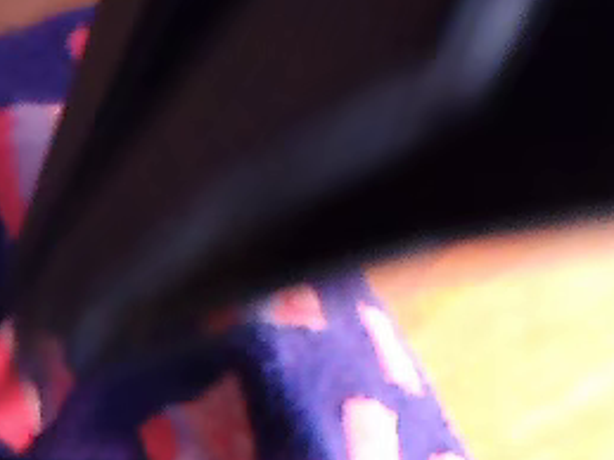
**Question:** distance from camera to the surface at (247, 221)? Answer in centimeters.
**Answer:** I'd say 8.3 cm.

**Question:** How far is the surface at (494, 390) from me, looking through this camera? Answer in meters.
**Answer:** Close to 0.218 m.

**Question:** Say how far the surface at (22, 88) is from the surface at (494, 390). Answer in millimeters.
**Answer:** The distance is about 122 mm.

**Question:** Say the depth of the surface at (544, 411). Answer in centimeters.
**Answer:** I'd estimate 22.3 cm.

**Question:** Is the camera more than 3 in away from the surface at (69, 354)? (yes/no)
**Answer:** yes

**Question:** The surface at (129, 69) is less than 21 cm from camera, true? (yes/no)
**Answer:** yes

